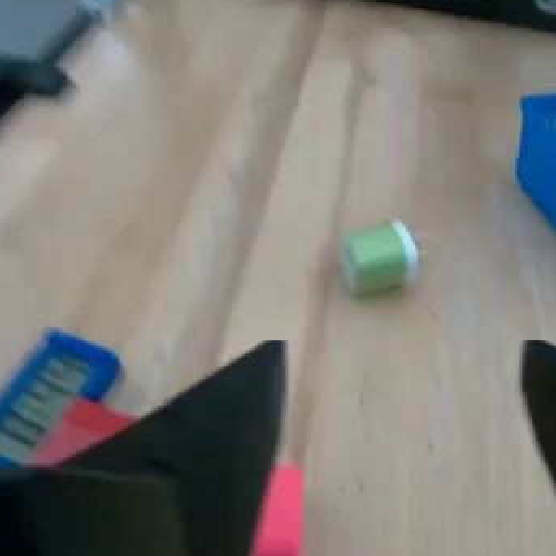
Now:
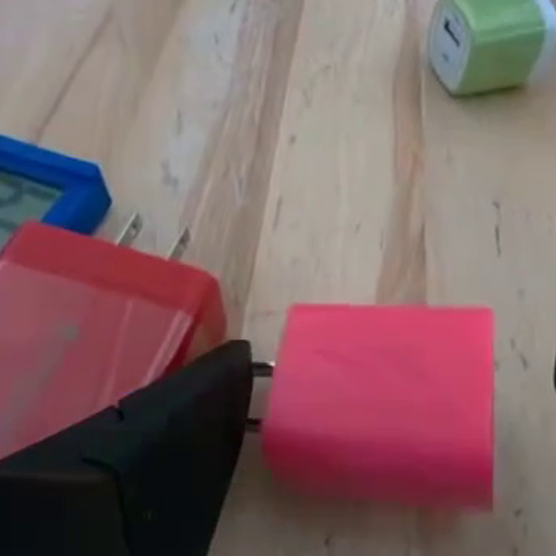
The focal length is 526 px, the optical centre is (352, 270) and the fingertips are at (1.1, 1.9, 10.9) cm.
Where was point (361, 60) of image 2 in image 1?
[295, 266]
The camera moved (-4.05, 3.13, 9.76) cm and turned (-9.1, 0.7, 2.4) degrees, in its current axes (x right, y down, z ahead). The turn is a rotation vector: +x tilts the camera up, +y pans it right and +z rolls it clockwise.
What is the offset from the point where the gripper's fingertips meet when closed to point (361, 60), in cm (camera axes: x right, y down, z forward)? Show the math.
Same point in image 1: (295, 266)
Lens distortion: small
With the camera's turn undone = (295, 266) rotated by (9.1, -0.7, -2.4) degrees = (286, 184)
Shift in y = 184 - 60 = 124 px
Pixels from centre = 184 - 270 = -86 px
Depth = (focal length × move down - pixels from centre × move ahead) / shift = (526 × 3.13 - (-86) × 9.76) / 124 = (1646.38 - (-839.36)) / 124 = 2485.74 / 124 = 20.0 cm
Right of the camera = (x - centre x) × depth / focal length = (361 - 352) × 20.0 / 526 = 0.3 cm
Down from the camera = (y - centre y) × depth / focal length = (60 - 270) × 20.0 / 526 = -8.0 cm
From the fingertips = (right, down, depth) - fingertips = (0.3, -8.0, 20.0) - (1.1, 1.9, 10.9) = (-0.8, -9.9, 9.1) cm
Is that point where the fingertips would close? no
